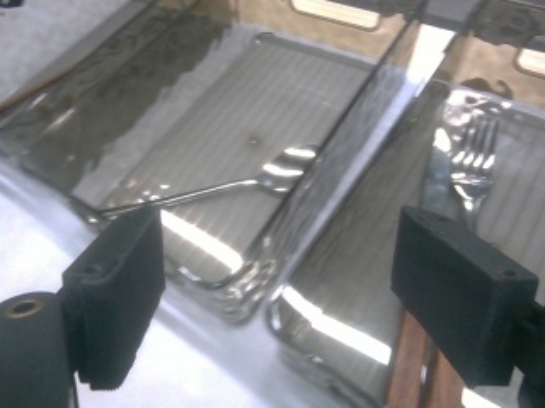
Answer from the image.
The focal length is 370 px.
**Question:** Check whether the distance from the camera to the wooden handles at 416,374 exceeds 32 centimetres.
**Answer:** no

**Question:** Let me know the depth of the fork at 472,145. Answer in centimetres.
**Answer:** 28.4

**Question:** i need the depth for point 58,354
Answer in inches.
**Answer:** 2.0

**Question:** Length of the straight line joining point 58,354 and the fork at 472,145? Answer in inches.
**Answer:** 11.8

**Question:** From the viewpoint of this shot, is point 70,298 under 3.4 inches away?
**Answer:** yes

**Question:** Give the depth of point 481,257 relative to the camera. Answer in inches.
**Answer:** 3.0

